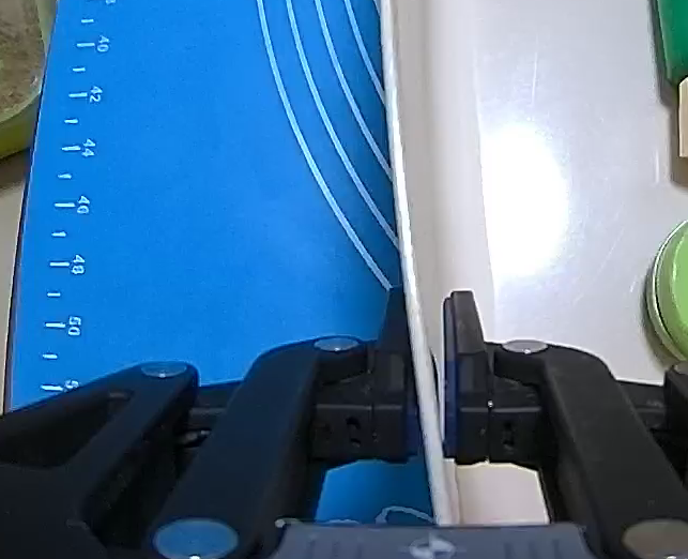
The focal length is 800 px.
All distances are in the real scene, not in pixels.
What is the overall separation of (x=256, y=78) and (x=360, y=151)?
1.71 inches

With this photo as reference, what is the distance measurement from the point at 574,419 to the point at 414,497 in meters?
0.137

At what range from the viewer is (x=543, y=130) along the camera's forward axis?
0.240 metres

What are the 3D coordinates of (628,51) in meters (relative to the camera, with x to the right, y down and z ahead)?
(0.094, -0.073, 0.244)

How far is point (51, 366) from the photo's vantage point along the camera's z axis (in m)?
0.236

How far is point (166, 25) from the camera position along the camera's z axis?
0.859ft

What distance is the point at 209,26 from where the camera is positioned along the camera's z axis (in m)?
0.260

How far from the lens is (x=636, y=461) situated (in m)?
0.075

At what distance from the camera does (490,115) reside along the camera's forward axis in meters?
0.242

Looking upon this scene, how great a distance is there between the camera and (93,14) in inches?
10.45

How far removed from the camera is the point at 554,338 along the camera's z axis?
0.223 metres

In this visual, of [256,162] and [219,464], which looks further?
[256,162]

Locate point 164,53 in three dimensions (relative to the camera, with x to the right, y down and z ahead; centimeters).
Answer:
(-6.2, -7.5, 25.9)

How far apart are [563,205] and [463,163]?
0.033m

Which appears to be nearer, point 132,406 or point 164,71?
point 132,406

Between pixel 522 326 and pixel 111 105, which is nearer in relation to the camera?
pixel 522 326

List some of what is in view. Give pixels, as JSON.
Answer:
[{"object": "bin", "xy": [400, 61]}]

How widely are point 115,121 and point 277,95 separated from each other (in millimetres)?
56
